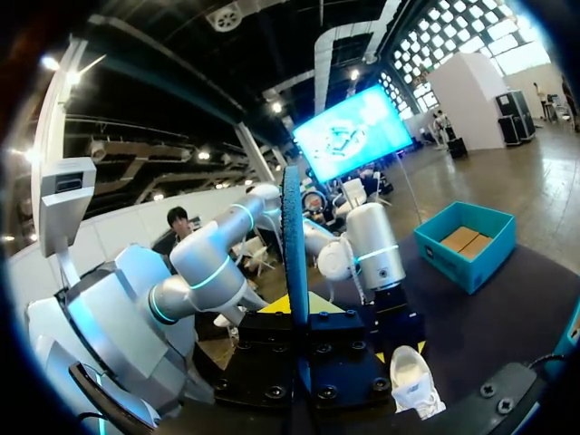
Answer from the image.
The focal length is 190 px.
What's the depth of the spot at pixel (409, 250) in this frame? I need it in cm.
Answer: 84.7 cm
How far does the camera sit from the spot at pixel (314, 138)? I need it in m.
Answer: 1.746 m
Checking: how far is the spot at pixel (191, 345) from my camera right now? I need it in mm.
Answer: 443 mm
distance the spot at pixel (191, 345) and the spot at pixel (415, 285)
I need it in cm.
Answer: 83.1 cm
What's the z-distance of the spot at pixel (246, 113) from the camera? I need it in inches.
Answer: 202.7 in
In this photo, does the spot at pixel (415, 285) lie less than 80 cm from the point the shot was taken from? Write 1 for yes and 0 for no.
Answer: 1
